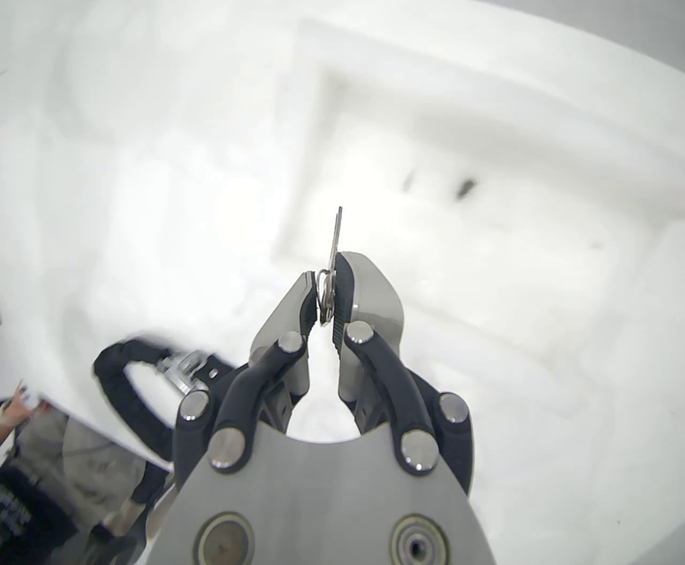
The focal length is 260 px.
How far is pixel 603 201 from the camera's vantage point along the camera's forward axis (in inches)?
5.66

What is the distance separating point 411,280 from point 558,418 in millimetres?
195

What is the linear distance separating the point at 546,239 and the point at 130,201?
354mm

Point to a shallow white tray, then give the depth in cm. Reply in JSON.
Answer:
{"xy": [482, 80], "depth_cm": 14.8}

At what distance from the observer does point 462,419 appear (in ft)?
0.215

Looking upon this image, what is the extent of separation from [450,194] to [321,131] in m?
0.100

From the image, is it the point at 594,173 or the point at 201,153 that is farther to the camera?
the point at 201,153

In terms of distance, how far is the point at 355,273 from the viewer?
0.321 feet

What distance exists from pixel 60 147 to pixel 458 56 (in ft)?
1.226

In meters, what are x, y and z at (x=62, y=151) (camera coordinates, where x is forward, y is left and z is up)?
(0.248, 0.279, 0.126)

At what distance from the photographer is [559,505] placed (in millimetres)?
239

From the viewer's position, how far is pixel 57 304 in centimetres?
32.4

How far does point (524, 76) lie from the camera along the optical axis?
0.140 m

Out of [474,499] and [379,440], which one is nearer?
[379,440]

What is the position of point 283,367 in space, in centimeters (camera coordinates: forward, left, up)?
(7.9, 1.5, -3.0)

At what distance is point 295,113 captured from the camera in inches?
7.26

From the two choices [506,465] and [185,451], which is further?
[506,465]

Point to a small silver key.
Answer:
(335,235)

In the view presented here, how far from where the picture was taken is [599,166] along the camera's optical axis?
0.145 m
